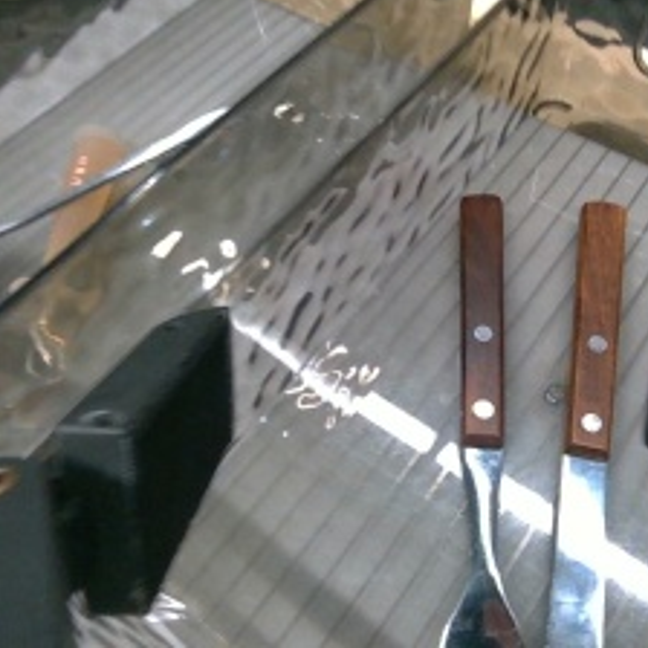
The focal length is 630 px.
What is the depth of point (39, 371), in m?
0.168
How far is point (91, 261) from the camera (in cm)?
16.2
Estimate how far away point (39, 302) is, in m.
0.155
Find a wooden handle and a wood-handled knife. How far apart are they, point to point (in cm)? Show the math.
Wooden handle: at (478, 206), depth ≈ 23.5 cm
Wood-handled knife: at (577, 591), depth ≈ 17.6 cm
Difference in the image plane ≈ 11.8 cm
Depth difference = 23.5 - 17.6 = 5.9 cm
Total distance = √(difference in the image plane² + depth difference²) = √(11.8² + 5.9²) = 13.2 cm
